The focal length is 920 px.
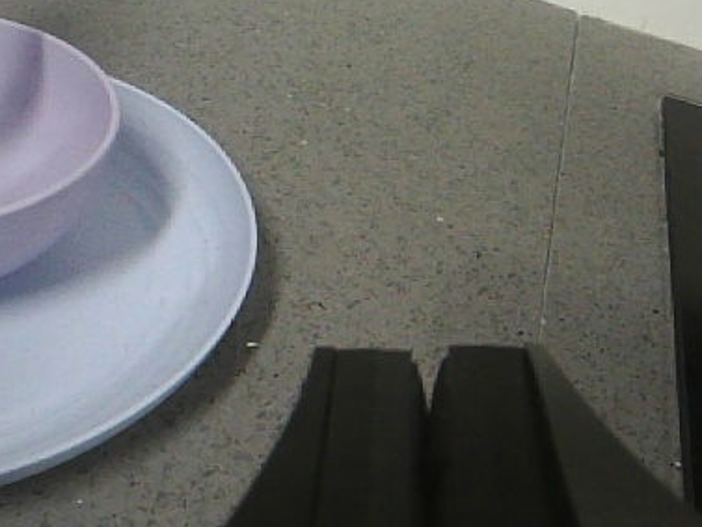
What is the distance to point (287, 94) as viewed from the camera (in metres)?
0.488

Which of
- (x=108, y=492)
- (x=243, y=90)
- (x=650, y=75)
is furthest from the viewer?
(x=650, y=75)

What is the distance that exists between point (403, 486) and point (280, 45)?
46.6 cm

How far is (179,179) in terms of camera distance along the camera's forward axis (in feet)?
1.256

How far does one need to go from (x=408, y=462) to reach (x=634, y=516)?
22mm

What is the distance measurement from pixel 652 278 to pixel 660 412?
0.085 m

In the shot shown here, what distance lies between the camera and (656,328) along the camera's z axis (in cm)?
40.4

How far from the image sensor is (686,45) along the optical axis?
64.4 centimetres

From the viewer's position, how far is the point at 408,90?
0.517m

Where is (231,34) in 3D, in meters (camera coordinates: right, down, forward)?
(-0.068, -0.131, 0.524)

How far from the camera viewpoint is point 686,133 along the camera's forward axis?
536 mm

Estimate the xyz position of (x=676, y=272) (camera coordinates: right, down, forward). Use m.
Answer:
(0.155, 0.005, 0.432)

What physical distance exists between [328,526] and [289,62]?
0.454m

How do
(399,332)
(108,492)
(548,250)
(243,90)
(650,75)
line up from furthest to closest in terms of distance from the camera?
(650,75), (243,90), (548,250), (399,332), (108,492)

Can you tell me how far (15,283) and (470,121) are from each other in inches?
10.24

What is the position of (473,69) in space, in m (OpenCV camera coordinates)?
(0.075, -0.118, 0.552)

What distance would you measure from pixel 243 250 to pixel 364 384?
252mm

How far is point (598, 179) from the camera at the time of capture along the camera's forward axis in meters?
0.487

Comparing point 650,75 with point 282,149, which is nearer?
point 282,149

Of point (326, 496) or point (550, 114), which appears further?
point (550, 114)

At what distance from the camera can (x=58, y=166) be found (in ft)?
1.228

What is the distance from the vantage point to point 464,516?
0.084 m

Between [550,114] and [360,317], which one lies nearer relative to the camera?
[360,317]
